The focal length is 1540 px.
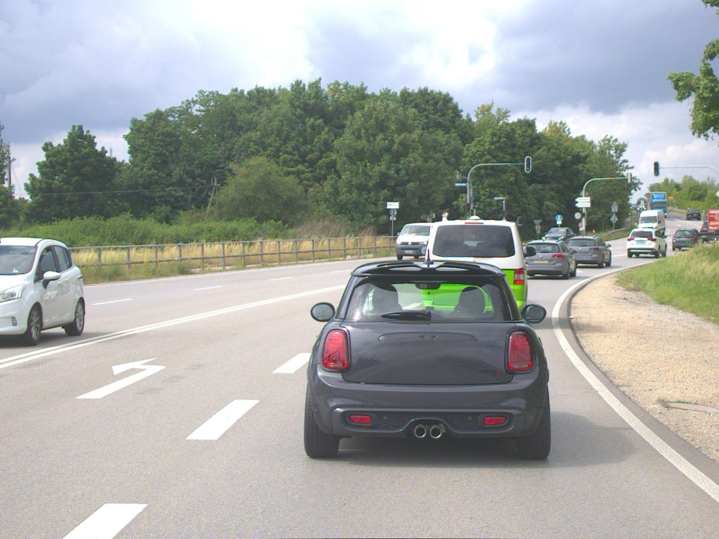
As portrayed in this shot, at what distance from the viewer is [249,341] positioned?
76.2ft

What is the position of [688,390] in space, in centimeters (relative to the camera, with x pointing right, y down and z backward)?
(365, 134, -1704)

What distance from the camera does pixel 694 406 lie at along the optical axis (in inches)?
592

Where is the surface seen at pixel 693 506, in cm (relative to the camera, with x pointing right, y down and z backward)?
(197, 139, -903)

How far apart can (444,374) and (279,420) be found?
3.57 meters

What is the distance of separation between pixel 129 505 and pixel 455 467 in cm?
257

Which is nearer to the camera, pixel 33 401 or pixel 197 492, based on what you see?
pixel 197 492

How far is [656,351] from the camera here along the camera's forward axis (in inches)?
911

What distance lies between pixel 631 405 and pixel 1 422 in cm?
589

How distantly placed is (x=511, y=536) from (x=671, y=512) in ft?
4.22

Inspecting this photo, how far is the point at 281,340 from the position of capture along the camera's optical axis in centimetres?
2339

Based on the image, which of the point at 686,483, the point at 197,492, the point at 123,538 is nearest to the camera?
the point at 123,538

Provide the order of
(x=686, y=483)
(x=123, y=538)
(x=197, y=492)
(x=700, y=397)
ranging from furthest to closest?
(x=700, y=397) > (x=686, y=483) > (x=197, y=492) > (x=123, y=538)

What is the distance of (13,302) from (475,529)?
15.5m

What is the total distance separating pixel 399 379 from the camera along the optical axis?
33.1 ft

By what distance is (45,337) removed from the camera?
2386 cm

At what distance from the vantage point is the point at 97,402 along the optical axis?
14696mm

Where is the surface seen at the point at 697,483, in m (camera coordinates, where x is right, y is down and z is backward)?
(2.19, 1.38, -9.95)

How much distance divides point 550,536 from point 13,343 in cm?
1565

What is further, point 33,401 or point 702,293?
point 702,293

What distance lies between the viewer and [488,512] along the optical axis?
29.3 ft

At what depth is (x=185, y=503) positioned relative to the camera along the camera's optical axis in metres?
9.09

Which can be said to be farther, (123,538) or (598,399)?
(598,399)
